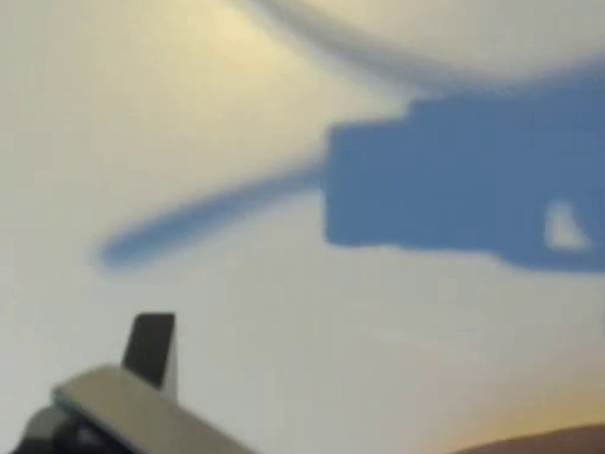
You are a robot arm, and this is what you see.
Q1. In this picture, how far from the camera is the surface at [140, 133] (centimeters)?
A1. approx. 23 cm

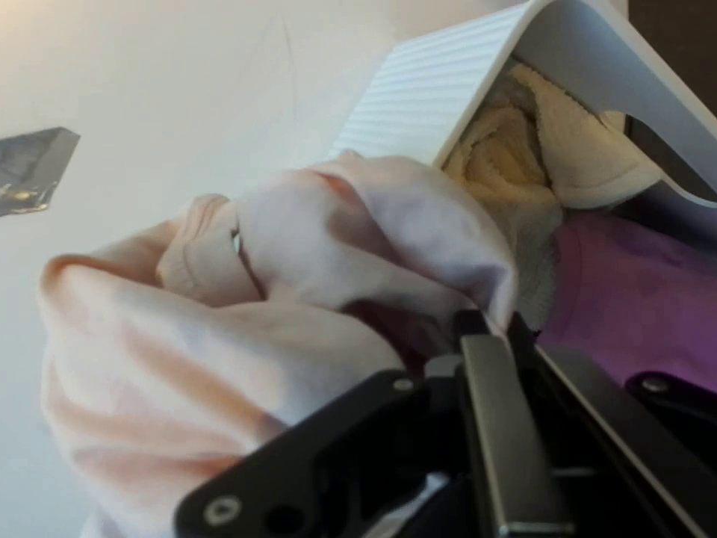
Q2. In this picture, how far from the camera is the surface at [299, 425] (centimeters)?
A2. approx. 10 cm

